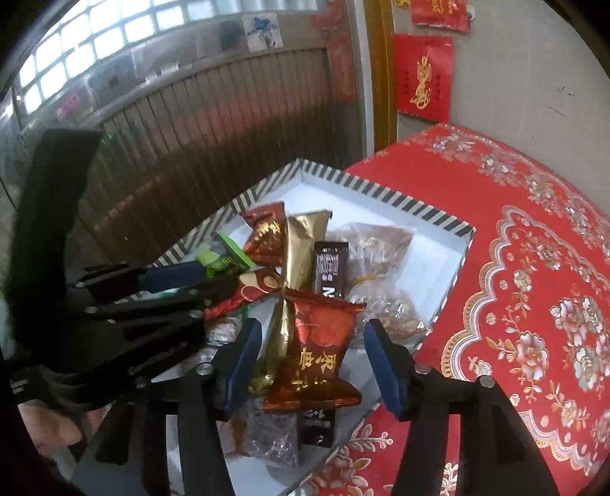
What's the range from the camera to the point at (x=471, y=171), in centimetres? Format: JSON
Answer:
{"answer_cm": 29.9}
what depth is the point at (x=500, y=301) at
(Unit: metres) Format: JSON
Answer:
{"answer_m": 0.163}
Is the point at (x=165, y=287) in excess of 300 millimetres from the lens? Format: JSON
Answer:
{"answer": false}
